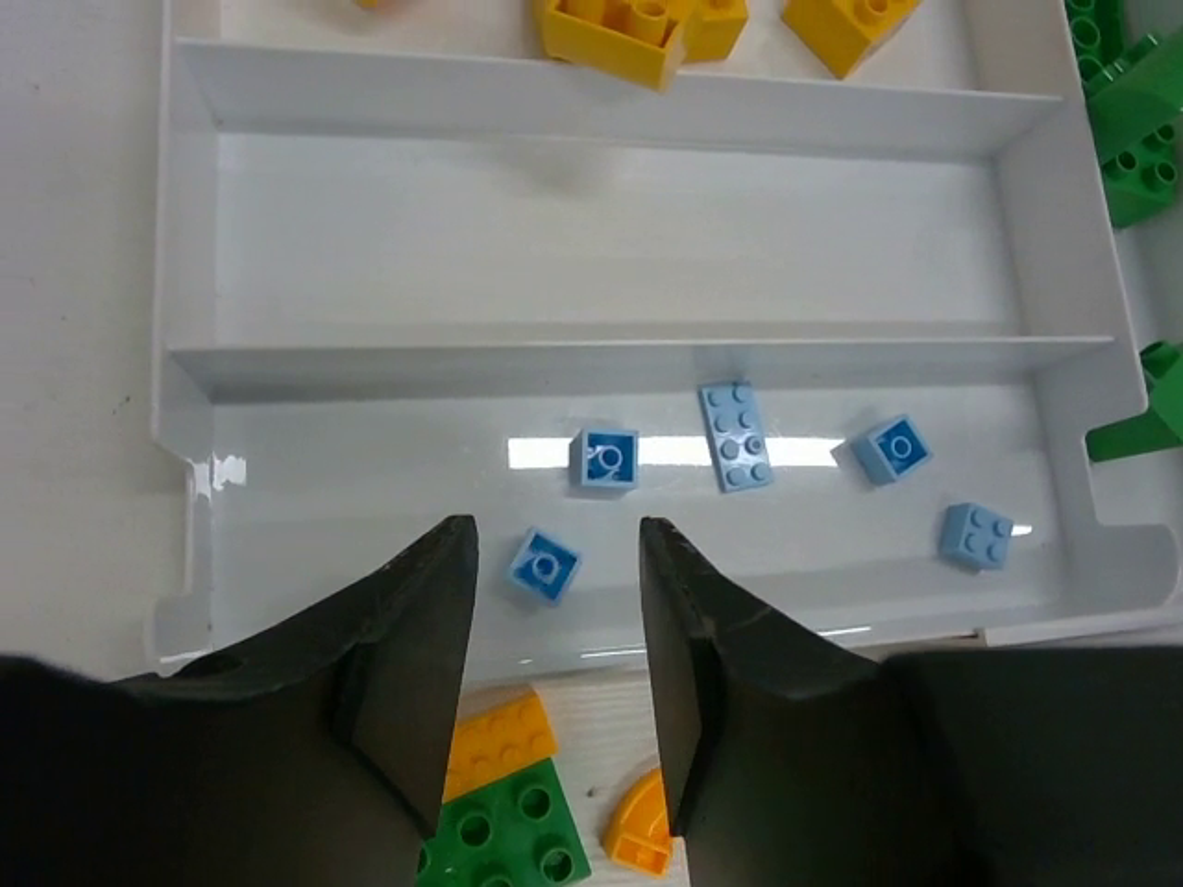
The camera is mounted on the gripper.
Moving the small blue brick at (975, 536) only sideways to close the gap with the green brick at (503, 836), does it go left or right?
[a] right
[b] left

[b] left

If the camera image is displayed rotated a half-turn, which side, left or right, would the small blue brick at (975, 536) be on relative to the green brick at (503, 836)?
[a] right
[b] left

[b] left

